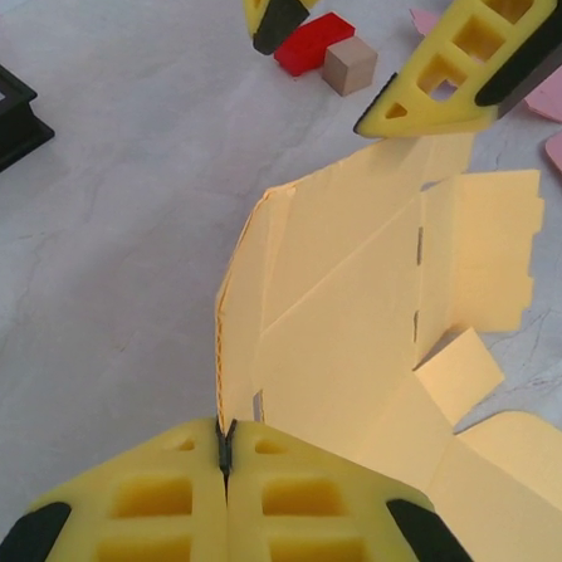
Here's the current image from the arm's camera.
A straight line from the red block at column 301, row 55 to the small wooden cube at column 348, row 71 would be 0.044 meters long.
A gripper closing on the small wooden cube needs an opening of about 0.045 meters.
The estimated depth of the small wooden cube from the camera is 0.386 meters.
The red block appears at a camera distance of 0.405 meters.
